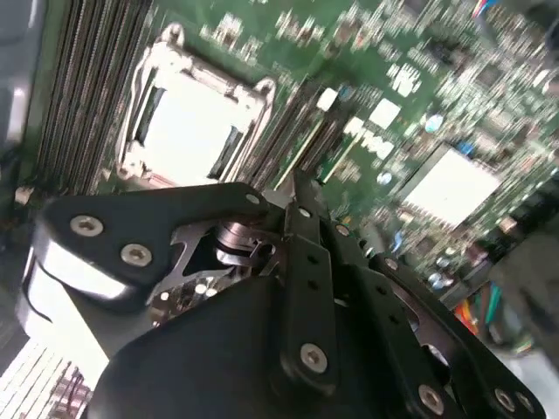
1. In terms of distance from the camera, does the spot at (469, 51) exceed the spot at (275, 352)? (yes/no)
Yes
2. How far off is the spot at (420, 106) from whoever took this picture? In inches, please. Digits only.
7.8
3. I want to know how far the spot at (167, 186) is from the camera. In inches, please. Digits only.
9.0
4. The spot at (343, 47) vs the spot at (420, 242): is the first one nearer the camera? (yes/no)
Yes
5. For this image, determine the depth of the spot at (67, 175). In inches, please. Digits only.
9.0
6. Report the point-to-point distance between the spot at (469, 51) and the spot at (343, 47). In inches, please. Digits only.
2.6
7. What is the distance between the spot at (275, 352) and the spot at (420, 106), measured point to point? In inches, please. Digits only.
7.0
